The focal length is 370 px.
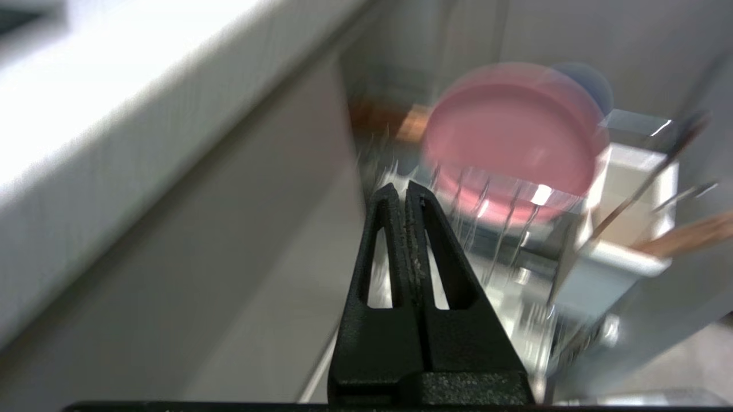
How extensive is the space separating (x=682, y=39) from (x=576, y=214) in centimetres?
27.4

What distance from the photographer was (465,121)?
1.541 feet

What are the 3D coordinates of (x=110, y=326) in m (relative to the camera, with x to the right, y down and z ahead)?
(-0.130, 0.059, 0.188)

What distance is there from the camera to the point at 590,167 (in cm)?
42.7

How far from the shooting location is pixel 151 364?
0.731 ft

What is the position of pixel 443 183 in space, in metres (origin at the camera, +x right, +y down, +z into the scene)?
(0.108, -0.037, 0.522)

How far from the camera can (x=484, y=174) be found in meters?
0.497

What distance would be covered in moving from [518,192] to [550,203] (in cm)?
4.1

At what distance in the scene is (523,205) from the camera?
1.614 ft

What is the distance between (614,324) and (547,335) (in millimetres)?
193

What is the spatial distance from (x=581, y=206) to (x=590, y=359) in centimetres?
26.4

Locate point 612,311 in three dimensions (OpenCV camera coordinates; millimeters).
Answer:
(315, 131, 472)

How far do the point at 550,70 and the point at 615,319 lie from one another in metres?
0.374

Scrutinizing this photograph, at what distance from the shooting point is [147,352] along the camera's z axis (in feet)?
0.712

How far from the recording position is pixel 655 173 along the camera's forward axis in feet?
1.458

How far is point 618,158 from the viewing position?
46.7 cm

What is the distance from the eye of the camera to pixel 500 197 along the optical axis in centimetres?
50.3
